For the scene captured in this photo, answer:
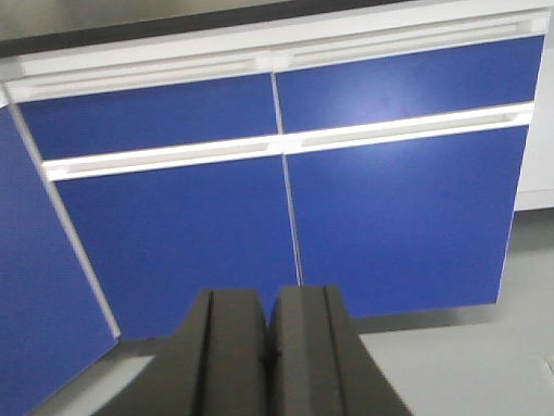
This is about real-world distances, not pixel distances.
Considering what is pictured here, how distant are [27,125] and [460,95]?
65.1 centimetres

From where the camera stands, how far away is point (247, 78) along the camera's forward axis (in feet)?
2.525

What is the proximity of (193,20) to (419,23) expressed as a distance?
0.300 m

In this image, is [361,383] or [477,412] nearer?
[361,383]

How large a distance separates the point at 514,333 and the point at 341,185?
1.742ft

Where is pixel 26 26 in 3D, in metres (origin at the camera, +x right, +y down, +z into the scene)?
(-0.345, -0.250, 0.732)

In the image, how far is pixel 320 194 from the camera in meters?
0.900

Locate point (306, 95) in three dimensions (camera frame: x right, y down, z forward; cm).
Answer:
(4.4, -16.7, 78.8)

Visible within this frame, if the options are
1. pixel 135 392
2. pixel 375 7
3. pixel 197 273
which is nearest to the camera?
pixel 135 392

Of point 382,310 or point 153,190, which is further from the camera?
point 382,310

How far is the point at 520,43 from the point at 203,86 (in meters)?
0.450

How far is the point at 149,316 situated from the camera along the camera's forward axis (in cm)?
107.3

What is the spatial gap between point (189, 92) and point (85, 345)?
588mm

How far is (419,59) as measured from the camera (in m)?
0.760

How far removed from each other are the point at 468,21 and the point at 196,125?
16.21 inches

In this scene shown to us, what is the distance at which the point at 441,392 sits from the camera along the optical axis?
1042 millimetres

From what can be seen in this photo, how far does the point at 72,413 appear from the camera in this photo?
106.9 cm

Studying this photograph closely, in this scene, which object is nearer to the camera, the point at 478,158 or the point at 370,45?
the point at 370,45

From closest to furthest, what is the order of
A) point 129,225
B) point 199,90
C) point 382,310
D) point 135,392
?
point 135,392 → point 199,90 → point 129,225 → point 382,310

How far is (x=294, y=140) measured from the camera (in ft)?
2.738

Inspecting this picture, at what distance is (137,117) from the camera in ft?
2.648

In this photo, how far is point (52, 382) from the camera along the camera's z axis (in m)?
1.048

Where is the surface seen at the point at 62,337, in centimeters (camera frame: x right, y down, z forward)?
(-40.5, 24.4, 102.5)
